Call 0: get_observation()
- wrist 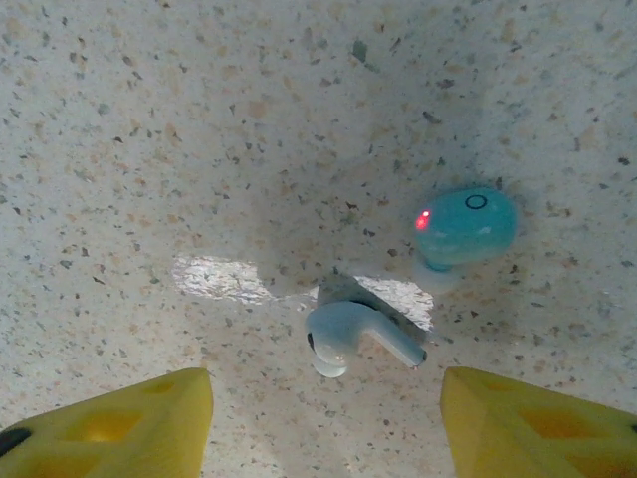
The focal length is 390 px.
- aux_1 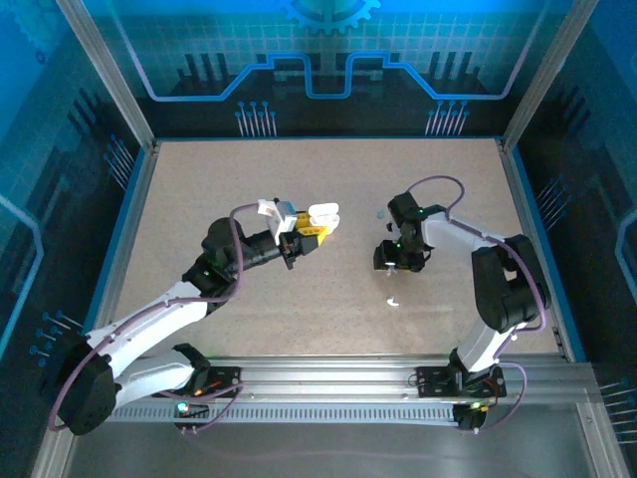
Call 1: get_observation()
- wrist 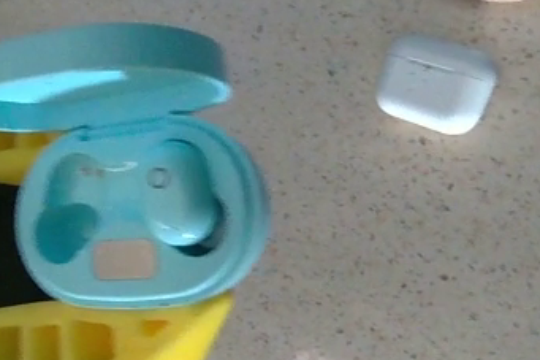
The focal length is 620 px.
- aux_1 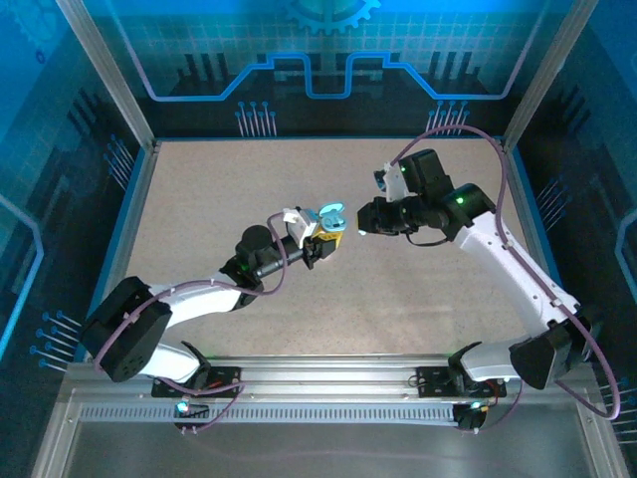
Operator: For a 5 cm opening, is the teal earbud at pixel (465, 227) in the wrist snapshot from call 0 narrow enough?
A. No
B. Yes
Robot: B. Yes
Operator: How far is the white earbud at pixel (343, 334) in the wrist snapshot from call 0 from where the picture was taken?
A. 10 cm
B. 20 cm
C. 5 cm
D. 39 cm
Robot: A. 10 cm
